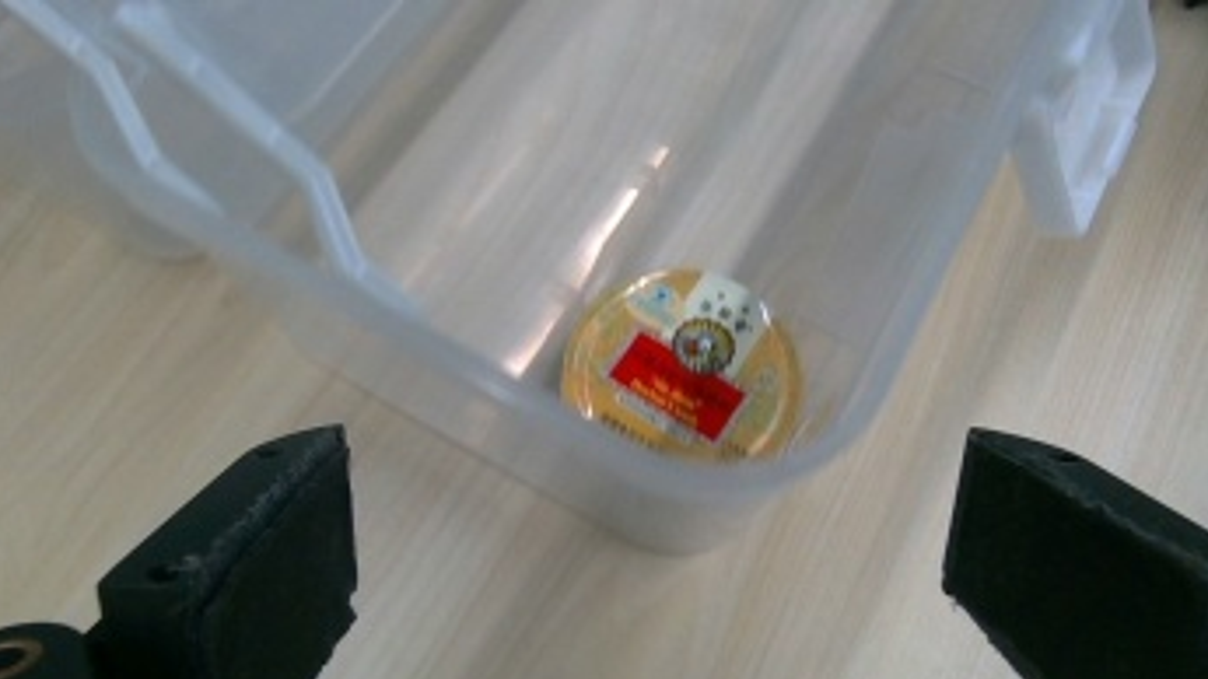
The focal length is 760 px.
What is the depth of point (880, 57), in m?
0.293
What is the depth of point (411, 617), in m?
0.226
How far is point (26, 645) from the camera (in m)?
0.063
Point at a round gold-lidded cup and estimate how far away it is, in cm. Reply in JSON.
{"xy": [684, 369], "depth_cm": 22.3}
